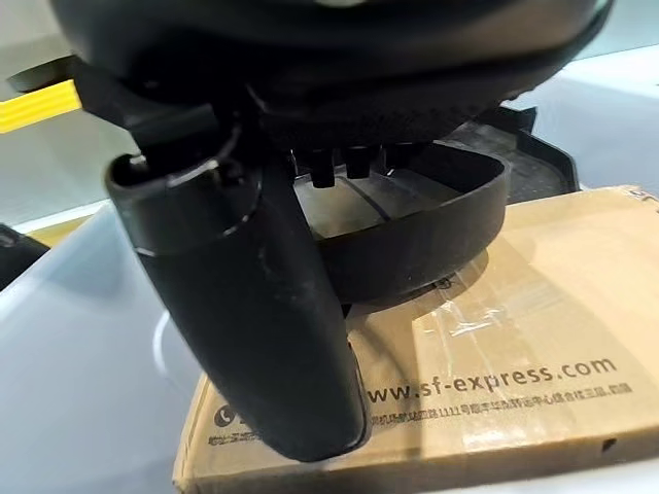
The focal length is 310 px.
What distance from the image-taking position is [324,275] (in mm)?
75

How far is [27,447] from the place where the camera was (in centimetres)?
16.9

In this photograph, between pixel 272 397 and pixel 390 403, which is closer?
pixel 272 397

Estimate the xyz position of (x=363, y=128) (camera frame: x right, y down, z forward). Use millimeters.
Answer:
(7, -25, 62)

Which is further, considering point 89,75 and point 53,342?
point 53,342

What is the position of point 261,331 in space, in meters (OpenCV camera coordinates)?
(-0.014, 0.016, 0.065)

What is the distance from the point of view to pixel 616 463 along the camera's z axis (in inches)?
4.01

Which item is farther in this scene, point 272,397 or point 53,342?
point 53,342

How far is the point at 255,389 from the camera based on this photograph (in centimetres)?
7.4

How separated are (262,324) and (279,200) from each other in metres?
0.026

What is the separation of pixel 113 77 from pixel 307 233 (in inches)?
1.65

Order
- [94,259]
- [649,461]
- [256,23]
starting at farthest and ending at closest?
1. [94,259]
2. [649,461]
3. [256,23]

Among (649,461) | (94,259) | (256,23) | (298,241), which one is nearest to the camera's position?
(256,23)

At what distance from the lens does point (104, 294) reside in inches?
9.75

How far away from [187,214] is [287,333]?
0.106ft

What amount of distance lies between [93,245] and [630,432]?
0.330 m

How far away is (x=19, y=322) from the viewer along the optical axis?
185 millimetres

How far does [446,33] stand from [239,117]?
0.112 ft

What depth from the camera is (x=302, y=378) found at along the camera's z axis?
0.075 meters

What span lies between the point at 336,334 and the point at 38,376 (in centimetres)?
21.2

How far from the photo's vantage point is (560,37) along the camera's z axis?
4.7cm

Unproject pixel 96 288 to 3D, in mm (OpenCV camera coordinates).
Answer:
(-178, 25, 242)

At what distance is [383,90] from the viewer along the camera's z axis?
5.1cm
